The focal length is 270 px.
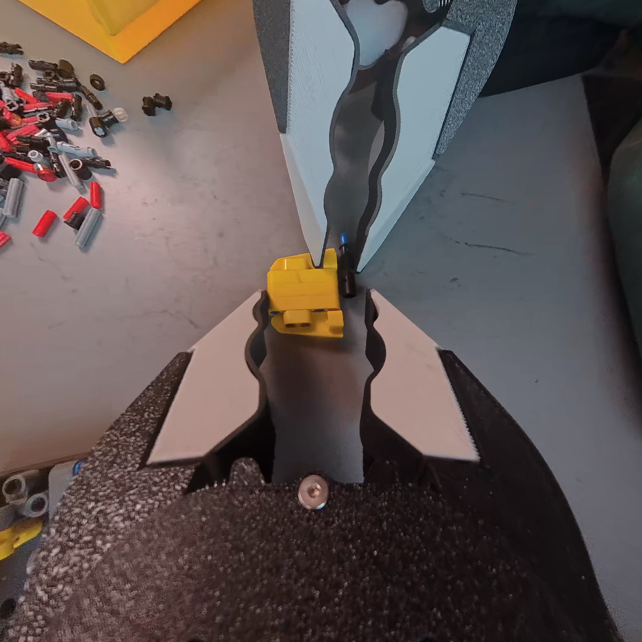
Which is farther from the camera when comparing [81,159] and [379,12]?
[81,159]

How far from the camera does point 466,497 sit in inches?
2.16

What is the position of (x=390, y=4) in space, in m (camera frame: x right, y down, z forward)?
(0.028, -0.126, 0.108)

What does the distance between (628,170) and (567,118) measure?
7.6cm

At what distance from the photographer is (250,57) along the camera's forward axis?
19.3 centimetres

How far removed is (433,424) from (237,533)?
5.0cm

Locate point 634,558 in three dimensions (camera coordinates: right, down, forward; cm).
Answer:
(15.7, 11.9, 13.5)

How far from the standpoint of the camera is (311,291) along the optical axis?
14.6 centimetres

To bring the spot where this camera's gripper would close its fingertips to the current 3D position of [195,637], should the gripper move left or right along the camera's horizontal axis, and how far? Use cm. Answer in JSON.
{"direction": "left", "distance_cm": 1.7}

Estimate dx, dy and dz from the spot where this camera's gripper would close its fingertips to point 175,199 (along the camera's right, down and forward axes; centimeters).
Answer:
(-8.9, -5.9, 1.1)

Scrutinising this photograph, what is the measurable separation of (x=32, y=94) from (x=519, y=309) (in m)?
0.329

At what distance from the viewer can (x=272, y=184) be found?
172 millimetres

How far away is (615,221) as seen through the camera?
0.540 ft

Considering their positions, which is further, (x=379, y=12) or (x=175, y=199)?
(x=175, y=199)

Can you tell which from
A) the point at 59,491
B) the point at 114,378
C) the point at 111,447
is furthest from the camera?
the point at 114,378

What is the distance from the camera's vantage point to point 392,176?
124 mm

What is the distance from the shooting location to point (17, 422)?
13.1 centimetres

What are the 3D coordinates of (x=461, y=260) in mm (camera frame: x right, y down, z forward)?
(88, -38, 169)

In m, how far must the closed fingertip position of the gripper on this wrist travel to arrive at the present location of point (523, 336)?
0.123

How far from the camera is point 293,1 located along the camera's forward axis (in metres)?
0.093

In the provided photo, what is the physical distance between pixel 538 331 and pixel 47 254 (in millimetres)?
286

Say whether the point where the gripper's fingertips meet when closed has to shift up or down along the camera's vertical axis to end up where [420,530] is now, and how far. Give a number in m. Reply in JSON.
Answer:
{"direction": "down", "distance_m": 0.051}

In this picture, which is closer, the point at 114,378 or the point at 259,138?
the point at 114,378

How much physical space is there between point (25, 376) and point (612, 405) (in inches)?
12.41

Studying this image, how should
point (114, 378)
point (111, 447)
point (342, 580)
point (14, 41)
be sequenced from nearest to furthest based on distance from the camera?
1. point (342, 580)
2. point (111, 447)
3. point (114, 378)
4. point (14, 41)

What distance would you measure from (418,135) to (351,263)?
0.066 metres

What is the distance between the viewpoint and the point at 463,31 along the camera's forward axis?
0.101m
